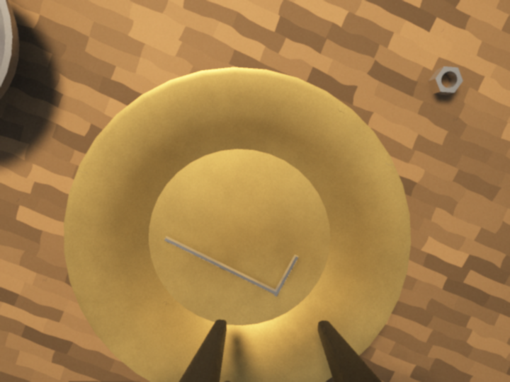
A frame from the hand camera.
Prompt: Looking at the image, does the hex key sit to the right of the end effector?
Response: No.

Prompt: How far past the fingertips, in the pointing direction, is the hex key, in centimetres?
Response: The remaining forward travel before the fingers are even with the hex key is 2.7 cm.

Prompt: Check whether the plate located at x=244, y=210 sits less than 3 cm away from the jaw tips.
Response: No.

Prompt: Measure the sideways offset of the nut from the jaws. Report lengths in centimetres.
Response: The horizontal offset in the image from the tool tip to the nut is 9.7 cm to the right.

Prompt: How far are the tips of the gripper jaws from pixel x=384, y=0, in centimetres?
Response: The gap from the gripper tips to pixel x=384, y=0 is around 17.7 cm.

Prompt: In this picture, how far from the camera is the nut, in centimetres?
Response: Along the camera's viewing axis, the nut is 16.6 cm out.

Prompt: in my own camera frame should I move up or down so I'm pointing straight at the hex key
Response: The gripper, to aim squarely at the hex key, must move in the image up.

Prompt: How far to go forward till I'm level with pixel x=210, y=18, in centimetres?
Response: The approach depth from the fingertips to pixel x=210, y=18 is about 3.2 cm.

